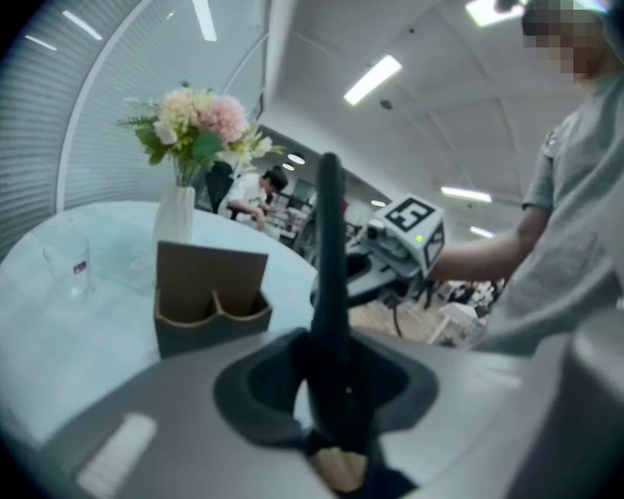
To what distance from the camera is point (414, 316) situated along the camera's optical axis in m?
2.633

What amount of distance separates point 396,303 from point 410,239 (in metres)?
0.117

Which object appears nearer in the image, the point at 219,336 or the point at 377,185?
the point at 219,336

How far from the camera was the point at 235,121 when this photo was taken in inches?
6.19

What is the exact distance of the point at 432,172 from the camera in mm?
3677

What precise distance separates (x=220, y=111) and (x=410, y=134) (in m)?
4.413

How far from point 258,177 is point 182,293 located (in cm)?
151.3

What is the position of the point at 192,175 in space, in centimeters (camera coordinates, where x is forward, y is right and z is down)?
(23.6, -21.1, -12.9)

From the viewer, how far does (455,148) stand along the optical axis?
8.039 feet

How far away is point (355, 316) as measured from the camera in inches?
76.14

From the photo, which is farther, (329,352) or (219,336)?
(219,336)

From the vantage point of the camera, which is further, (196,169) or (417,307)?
(417,307)

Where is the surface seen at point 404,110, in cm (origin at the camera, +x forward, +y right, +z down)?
(235.7, 182.5, -281.4)

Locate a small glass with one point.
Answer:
(68, 267)

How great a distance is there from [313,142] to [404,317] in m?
3.858

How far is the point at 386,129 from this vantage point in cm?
302.2

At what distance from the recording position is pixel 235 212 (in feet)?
4.417

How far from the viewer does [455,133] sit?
2111 mm
